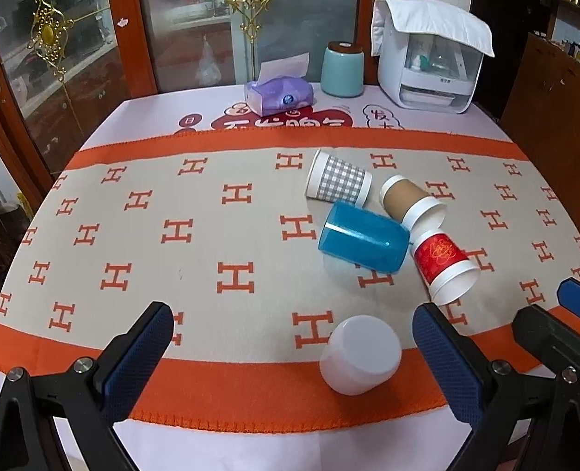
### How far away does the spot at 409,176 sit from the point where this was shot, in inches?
About 18.4 inches.

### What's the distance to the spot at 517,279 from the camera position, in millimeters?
About 331 millimeters.

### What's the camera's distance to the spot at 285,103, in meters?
About 0.584 meters.

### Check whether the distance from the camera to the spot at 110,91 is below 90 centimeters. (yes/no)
No.

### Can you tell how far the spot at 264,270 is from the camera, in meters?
About 0.353 meters.

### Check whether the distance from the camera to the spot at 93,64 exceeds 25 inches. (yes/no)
Yes.

